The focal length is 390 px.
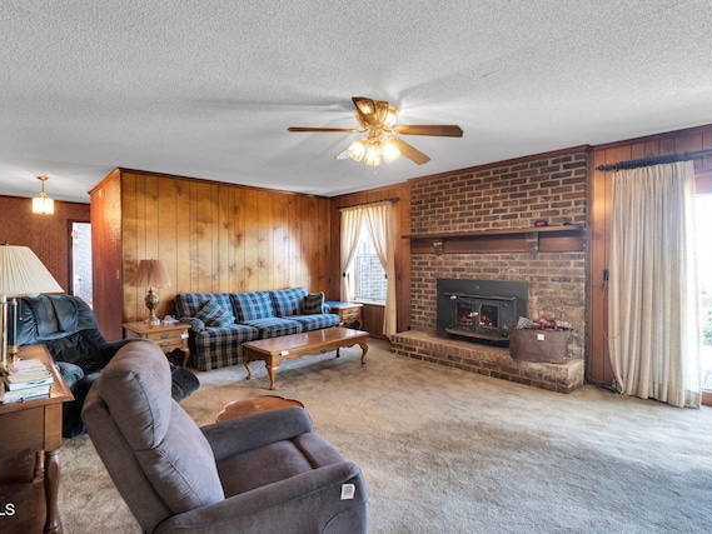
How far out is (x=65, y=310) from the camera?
3514 mm

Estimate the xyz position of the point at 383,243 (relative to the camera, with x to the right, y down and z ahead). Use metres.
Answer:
(0.42, -0.37, 6.08)

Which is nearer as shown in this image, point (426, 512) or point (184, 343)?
point (426, 512)

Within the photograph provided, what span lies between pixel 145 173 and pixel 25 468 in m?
3.47

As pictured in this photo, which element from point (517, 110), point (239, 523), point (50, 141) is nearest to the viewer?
point (239, 523)

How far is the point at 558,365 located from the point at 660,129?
2.29m

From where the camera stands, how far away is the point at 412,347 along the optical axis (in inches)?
199

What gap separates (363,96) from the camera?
264 centimetres

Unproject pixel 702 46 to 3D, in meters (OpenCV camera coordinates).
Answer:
(1.82, -1.16, 2.10)

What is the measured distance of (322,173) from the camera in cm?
506

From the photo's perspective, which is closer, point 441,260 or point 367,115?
point 367,115

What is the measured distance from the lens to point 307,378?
4202mm

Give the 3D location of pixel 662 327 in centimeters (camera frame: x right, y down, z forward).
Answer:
(273, 53, 355)

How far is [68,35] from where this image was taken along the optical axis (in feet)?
6.27

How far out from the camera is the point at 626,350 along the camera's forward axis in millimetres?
3737

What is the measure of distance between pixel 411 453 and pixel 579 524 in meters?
1.00

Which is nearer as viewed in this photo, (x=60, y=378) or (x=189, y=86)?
(x=60, y=378)

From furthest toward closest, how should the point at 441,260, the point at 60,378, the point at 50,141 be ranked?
the point at 441,260 → the point at 50,141 → the point at 60,378

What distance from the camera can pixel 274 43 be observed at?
6.60ft

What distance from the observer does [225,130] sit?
3.37 m

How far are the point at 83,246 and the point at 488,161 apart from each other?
7.82 metres

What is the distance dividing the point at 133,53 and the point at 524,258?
4051 mm

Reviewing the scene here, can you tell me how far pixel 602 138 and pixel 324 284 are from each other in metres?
4.63
